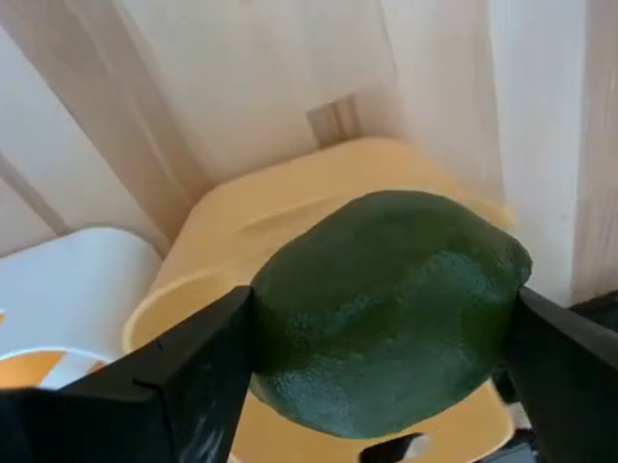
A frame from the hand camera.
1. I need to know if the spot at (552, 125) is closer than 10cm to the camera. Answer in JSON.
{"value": false}
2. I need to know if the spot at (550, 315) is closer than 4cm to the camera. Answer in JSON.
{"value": false}
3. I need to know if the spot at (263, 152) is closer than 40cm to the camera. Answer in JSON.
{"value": true}
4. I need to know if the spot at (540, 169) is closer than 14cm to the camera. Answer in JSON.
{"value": false}
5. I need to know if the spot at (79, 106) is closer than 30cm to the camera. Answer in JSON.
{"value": true}
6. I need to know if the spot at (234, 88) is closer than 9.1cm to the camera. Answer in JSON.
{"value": false}
